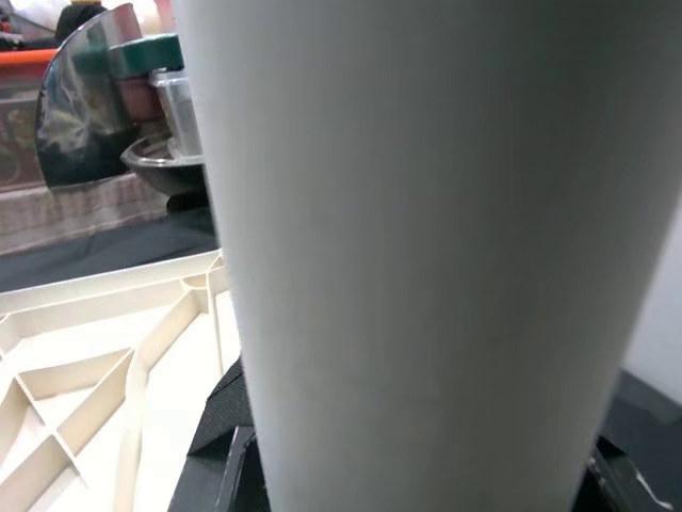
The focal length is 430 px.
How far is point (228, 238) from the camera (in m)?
0.05
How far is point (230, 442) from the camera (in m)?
0.07
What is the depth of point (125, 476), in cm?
29.1
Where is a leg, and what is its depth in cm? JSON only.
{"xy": [426, 256], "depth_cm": 4.3}
